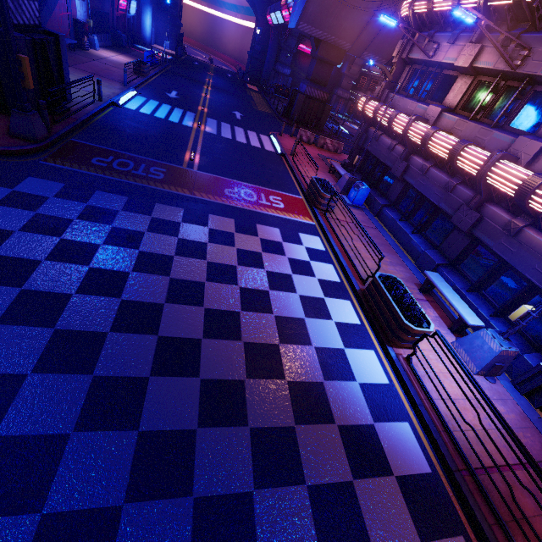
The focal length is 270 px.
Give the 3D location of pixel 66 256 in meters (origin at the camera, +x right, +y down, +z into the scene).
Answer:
(-4.91, -0.36, 6.50)

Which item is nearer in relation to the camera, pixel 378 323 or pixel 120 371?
pixel 120 371

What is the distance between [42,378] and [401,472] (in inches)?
260

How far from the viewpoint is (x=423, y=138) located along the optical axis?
1149cm

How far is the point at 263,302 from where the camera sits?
7.42 meters

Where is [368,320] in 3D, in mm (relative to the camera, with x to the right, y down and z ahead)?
(2961, 1500, 8203)

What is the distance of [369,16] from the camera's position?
2372 cm

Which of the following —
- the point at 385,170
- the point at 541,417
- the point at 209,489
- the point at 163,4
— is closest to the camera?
the point at 209,489

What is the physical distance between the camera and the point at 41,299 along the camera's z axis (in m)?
5.48

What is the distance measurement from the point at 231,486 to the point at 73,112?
16.0 metres

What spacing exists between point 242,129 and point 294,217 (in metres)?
12.8

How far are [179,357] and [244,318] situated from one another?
185 centimetres

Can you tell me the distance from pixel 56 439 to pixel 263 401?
10.8 ft

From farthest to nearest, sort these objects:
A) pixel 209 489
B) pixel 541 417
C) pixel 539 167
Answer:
pixel 539 167 > pixel 541 417 > pixel 209 489

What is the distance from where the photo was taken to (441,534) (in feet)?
15.0

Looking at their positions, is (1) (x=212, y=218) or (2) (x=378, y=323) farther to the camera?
(1) (x=212, y=218)

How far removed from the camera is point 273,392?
5539mm

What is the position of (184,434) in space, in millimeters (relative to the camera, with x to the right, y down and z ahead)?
(-1440, 2705, 4496)

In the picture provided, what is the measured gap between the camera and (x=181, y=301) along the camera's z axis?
6.55m

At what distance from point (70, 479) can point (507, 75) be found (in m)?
16.1

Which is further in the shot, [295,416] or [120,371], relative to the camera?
[295,416]

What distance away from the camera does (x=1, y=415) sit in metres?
3.95

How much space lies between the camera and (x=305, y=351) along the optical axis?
659 cm
